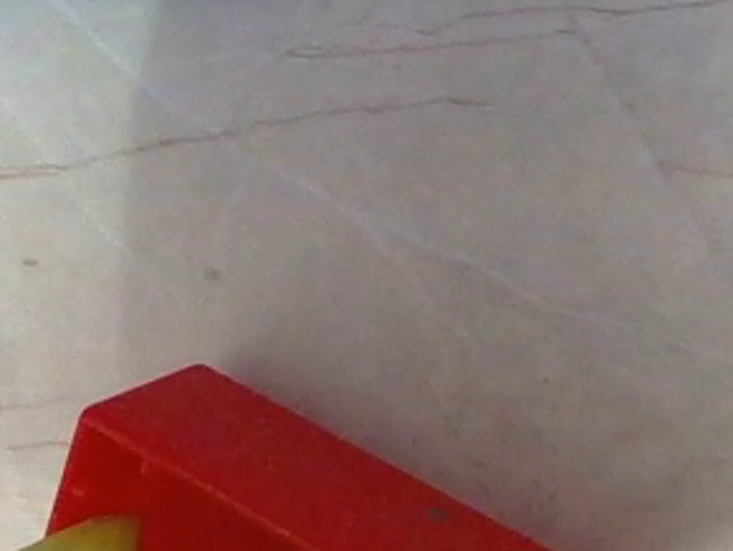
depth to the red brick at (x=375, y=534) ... 0.09 metres
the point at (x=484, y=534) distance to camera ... 0.09 metres
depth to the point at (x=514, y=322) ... 0.10 metres
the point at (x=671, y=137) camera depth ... 0.10 metres
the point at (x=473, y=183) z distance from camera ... 0.10 metres
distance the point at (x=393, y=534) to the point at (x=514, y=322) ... 0.03 metres
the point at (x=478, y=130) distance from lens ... 0.10 metres
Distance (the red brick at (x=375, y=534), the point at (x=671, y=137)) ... 0.05 metres
